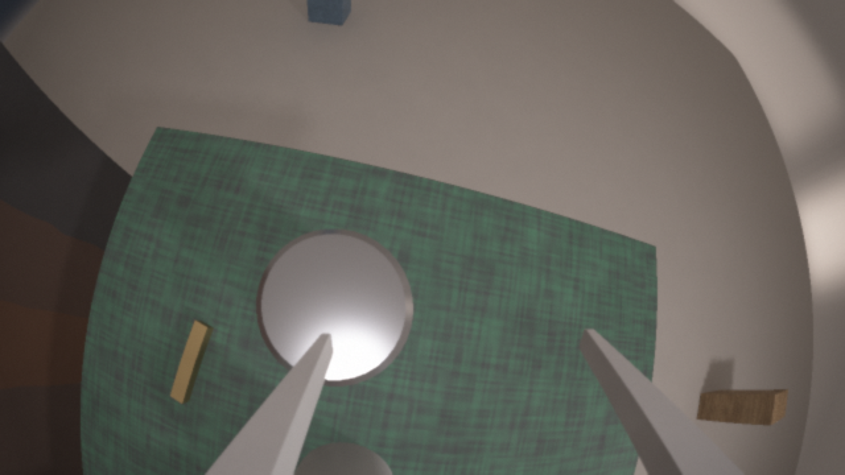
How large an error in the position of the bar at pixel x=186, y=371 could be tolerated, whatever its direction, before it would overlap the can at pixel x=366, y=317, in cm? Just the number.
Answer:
7.4
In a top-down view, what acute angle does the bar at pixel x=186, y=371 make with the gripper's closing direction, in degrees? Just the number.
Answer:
70
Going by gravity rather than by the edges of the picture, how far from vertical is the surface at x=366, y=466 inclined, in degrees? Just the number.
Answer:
2
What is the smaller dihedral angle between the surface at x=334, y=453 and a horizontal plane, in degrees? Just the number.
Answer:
87
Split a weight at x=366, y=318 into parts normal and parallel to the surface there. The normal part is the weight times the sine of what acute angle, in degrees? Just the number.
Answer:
90
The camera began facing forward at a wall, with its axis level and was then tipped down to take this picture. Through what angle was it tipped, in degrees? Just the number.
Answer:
70
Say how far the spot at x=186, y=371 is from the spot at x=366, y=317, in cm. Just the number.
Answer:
18.1
